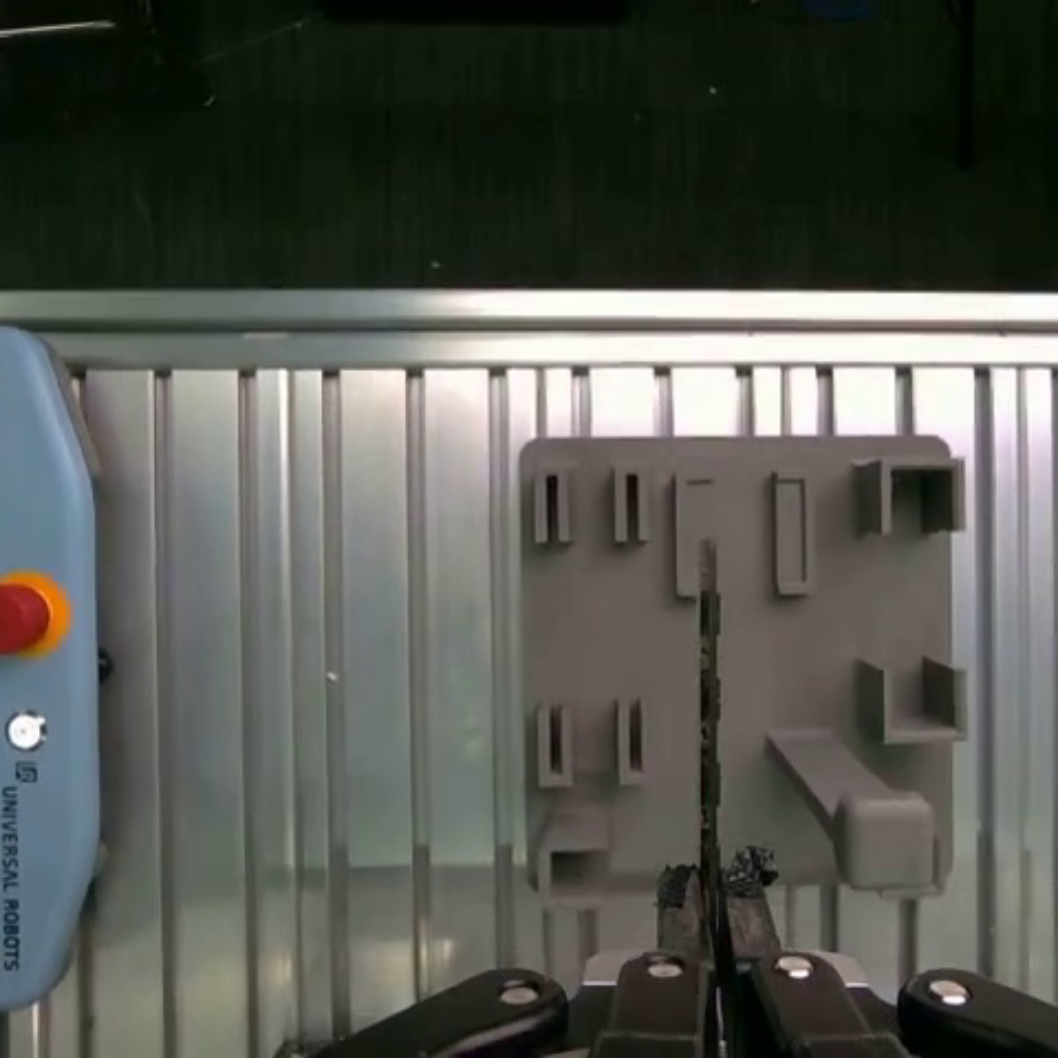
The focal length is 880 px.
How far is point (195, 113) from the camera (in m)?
1.220
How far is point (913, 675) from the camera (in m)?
0.419
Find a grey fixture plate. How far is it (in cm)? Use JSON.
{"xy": [834, 620], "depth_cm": 41.8}
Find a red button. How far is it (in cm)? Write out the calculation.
Pixel: (3, 620)
Edges: (5, 585), (5, 653)
Size in pixels = 653 - 585 = 68 px
Physical size ≈ 2.8 cm
Distance from the camera = focal length × physical size / size in pixels = 880 × 2.8 / 68 = 36.2 cm
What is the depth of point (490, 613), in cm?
41.7
